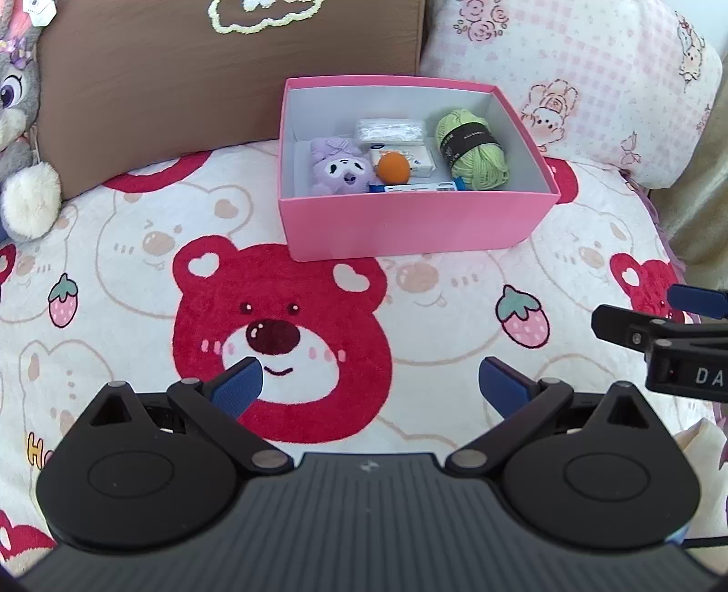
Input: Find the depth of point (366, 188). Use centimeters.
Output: 39 centimeters
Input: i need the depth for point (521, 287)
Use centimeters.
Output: 38 centimeters
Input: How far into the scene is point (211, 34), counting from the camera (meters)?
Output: 0.30 meters
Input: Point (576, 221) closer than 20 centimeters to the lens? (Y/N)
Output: N
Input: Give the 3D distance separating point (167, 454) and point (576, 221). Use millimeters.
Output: 531 millimeters
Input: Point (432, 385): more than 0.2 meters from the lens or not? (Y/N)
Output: Y
